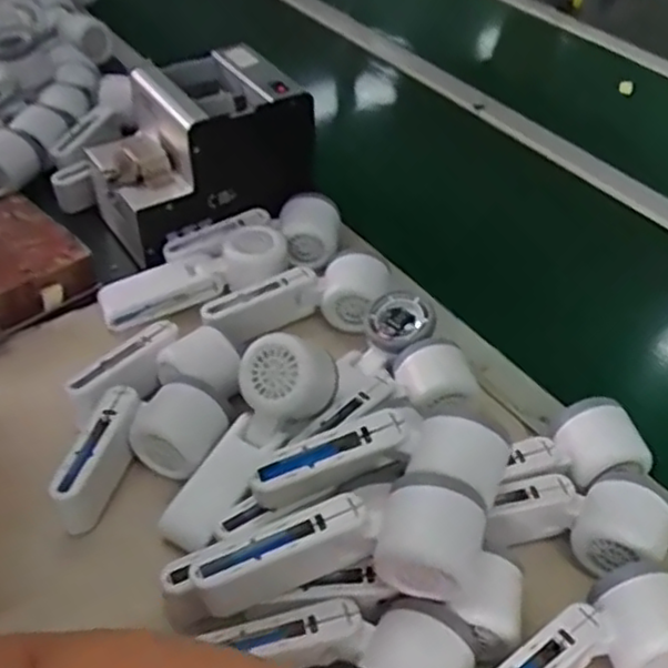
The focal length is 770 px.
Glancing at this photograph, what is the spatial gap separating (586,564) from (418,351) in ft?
0.626

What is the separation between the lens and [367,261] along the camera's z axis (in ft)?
2.135

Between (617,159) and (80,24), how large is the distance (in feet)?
3.528

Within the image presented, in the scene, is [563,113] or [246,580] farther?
[563,113]

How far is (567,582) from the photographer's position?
51.6cm

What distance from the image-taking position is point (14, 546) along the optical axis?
501mm

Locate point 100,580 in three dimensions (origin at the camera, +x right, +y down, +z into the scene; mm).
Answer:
(-153, 162, 513)

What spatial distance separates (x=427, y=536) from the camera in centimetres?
42.9

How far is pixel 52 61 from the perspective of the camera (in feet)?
2.432

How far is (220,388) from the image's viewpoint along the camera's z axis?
0.584m

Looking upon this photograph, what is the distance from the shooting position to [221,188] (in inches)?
25.86

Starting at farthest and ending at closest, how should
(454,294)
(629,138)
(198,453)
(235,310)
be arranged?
(629,138)
(454,294)
(235,310)
(198,453)

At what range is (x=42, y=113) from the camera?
2.512 feet

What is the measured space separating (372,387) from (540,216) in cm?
58.0

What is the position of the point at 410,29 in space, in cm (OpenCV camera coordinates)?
(17.2, -68.5, 173.7)

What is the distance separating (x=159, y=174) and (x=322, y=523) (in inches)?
14.00

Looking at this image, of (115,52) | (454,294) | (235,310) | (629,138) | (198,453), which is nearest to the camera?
(198,453)

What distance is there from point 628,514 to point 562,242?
25.76 inches

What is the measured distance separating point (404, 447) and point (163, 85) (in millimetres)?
389

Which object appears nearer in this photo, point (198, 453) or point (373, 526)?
point (373, 526)

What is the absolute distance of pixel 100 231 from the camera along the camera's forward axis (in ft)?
2.316

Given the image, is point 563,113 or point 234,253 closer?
point 234,253

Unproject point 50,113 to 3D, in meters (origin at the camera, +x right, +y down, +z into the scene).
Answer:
(-0.279, -0.217, 0.776)
